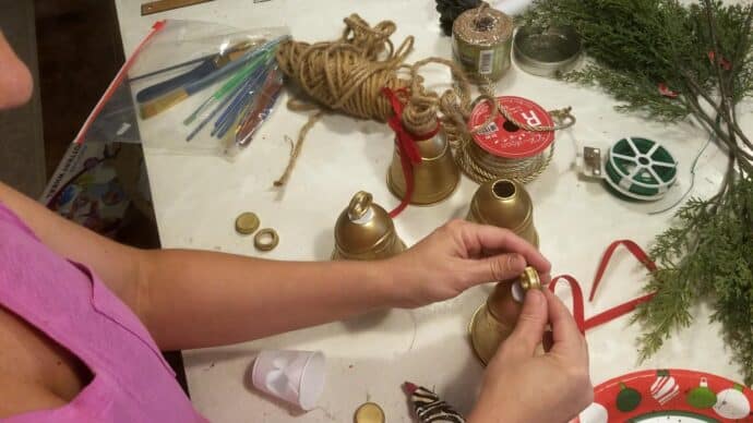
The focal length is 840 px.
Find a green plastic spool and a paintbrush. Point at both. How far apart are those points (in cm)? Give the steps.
Green plastic spool: pixel (640, 169), depth ≈ 70.3 cm
Paintbrush: pixel (201, 83), depth ≈ 81.9 cm
Difference across the image ≈ 40.1 cm
Depth difference = 81.9 - 70.3 = 11.6 cm
Distance = √(difference across the image² + depth difference²) = √(40.1² + 11.6²) = 41.7 cm
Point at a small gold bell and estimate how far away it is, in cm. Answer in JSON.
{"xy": [500, 314], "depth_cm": 60.2}
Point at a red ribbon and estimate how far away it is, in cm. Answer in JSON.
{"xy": [405, 146], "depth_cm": 68.9}
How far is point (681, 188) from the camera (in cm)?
70.5
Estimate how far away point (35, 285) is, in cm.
50.7
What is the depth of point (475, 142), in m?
0.713
